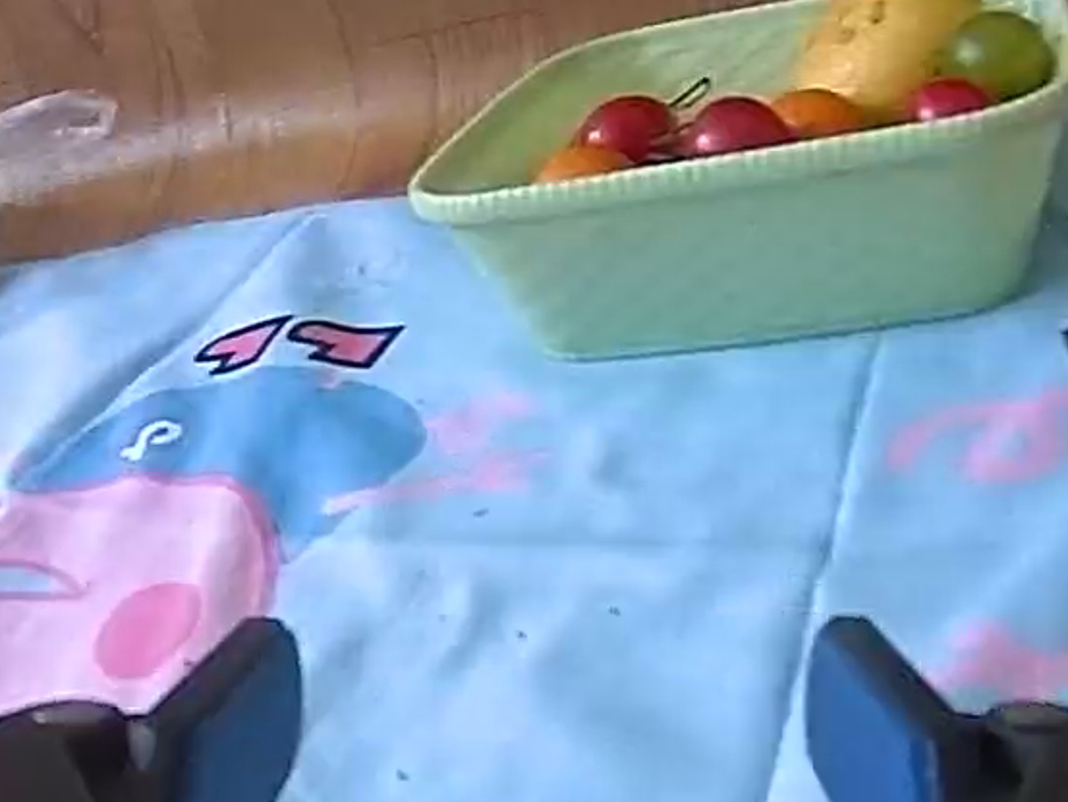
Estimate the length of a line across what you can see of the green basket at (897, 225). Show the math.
Actual size ≈ 15.0 cm
Opposite edges: (437, 221), (1060, 131)
Apparent size = √((1060 - 437)² + (221 - 131)²) = 629 px
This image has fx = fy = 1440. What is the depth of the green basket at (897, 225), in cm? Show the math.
Depth = focal length × actual size / apparent size = 1440 × 15.0 / 629 = 34.3 cm
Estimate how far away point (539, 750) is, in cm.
24.1
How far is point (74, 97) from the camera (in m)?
0.606
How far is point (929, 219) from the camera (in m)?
0.323
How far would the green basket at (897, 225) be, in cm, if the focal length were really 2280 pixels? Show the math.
Depth = focal length × actual size / apparent size = 2280 × 15.0 / 629 = 54.4 cm
